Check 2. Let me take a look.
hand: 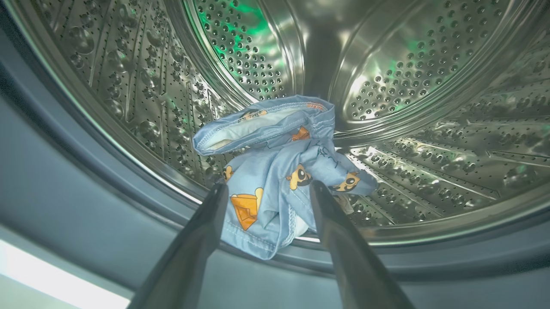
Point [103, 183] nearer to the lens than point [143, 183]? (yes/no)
Yes.
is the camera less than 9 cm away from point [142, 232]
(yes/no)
No.
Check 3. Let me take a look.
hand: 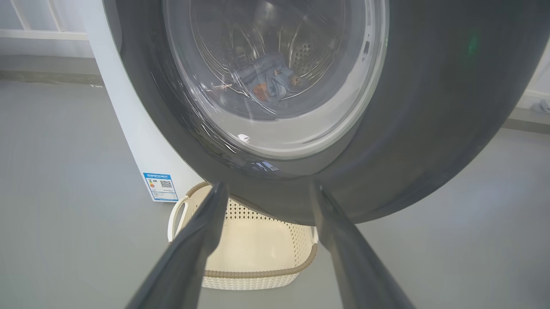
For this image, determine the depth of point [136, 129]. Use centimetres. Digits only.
42.1
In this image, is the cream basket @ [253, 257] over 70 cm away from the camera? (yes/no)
No.
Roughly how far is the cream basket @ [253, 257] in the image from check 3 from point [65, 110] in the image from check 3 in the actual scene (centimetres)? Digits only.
99.9
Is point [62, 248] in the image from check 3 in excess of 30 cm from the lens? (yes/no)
Yes.
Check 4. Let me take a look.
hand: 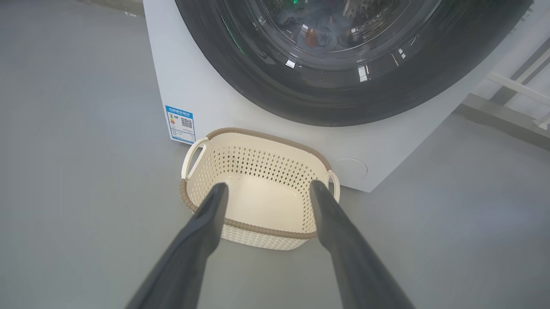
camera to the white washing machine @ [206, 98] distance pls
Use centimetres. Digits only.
44.2
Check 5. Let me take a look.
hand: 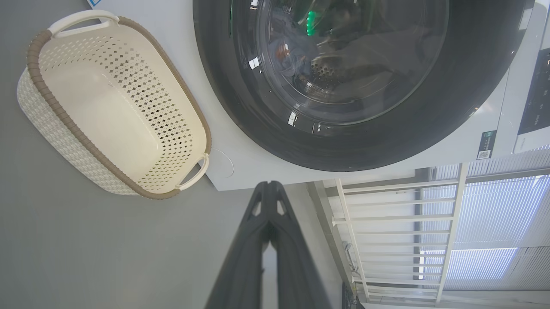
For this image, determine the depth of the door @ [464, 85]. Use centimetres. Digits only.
30.0
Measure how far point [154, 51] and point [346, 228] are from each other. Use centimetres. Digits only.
197.7
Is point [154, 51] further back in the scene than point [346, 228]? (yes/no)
No.
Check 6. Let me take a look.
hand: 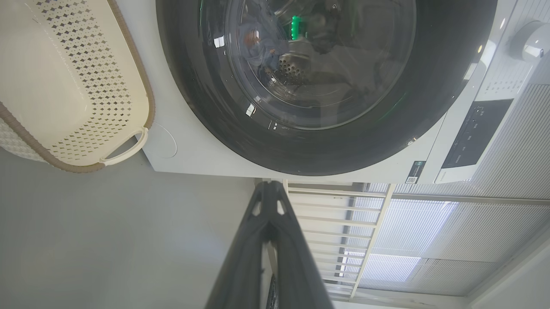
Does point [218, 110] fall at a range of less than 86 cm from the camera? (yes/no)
Yes.
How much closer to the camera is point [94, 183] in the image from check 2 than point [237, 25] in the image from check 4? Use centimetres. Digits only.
17.4
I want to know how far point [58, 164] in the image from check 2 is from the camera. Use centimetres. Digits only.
13.2
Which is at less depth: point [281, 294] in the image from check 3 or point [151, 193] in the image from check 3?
point [281, 294] in the image from check 3
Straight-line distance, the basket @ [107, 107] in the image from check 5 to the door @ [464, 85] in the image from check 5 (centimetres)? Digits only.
62.9
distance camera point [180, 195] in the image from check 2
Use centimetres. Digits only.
18.9
